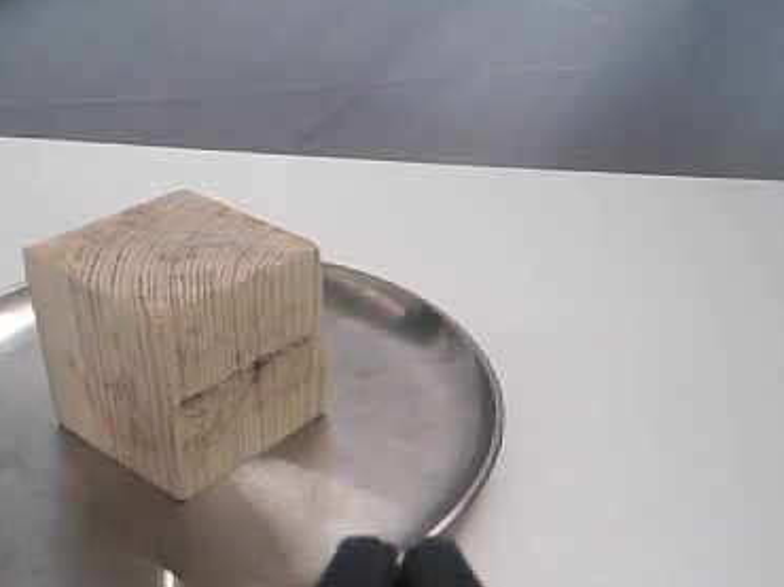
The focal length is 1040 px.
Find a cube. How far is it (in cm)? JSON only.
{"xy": [179, 306], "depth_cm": 36.0}
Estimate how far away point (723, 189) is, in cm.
64.8
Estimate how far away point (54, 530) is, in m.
0.380
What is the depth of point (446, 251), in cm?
57.4
